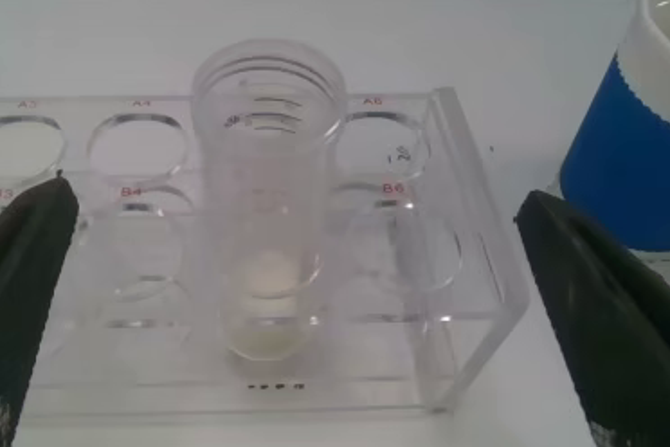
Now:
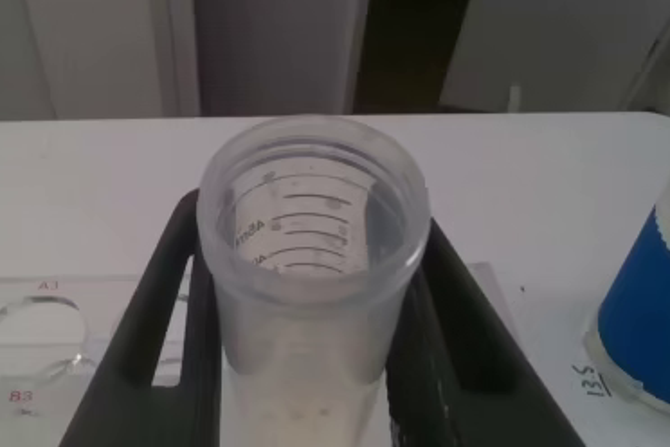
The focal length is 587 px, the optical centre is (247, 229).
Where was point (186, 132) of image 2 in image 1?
out of view
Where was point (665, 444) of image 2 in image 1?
hidden
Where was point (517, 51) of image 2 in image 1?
out of view
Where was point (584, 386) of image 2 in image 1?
hidden
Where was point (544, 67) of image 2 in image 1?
out of view
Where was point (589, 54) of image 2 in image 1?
out of view
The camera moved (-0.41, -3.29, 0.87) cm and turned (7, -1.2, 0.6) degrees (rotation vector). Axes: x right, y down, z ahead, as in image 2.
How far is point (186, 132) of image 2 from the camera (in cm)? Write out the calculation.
In image 1: out of view, so can't triangulate
Depth by eye ≈ 32.9 cm
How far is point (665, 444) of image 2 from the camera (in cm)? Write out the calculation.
In image 1: hidden, so can't triangulate
Depth by eye ≈ 21.6 cm
